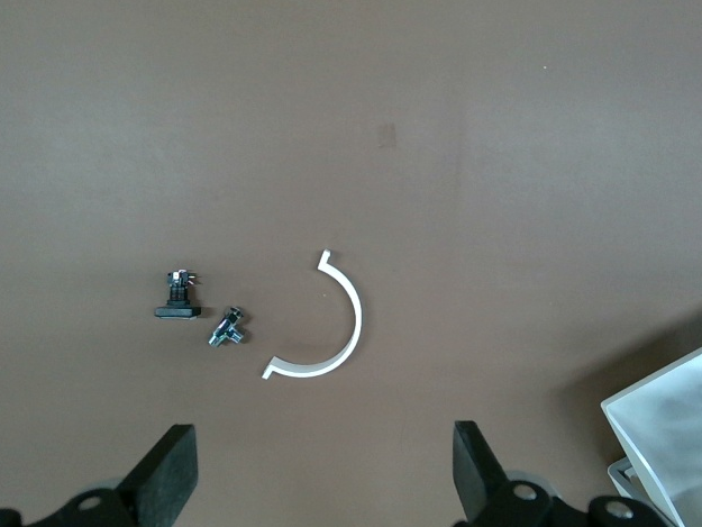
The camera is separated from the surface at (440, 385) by 60.7cm.
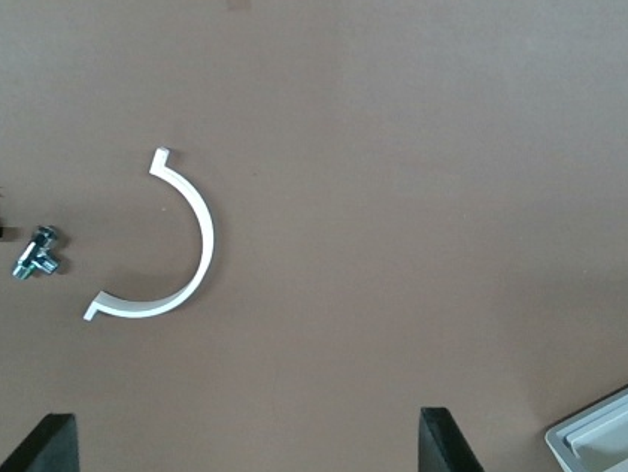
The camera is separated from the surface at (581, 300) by 62.3cm.
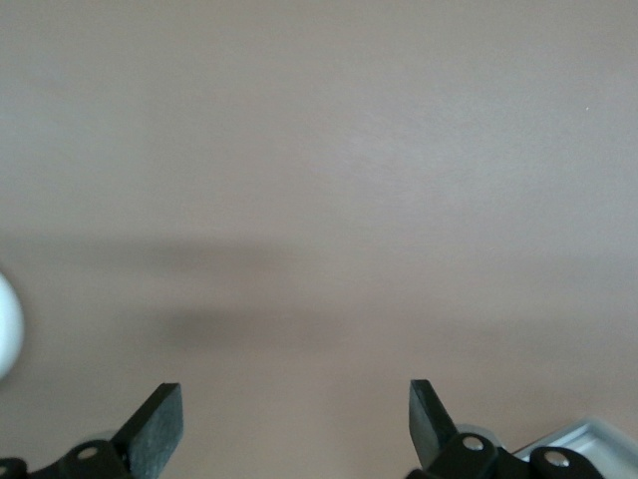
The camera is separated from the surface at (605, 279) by 40.5cm.
